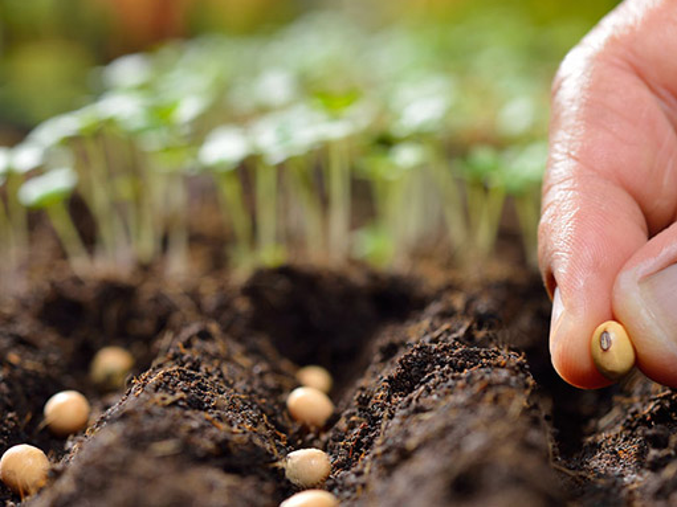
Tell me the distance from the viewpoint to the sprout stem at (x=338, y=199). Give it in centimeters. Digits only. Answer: 33.7
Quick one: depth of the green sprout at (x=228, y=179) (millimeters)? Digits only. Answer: 319
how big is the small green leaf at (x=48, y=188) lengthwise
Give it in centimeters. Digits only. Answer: 1.6
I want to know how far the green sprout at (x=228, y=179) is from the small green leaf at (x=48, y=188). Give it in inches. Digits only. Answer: 2.0
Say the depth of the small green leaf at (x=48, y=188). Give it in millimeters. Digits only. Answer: 290
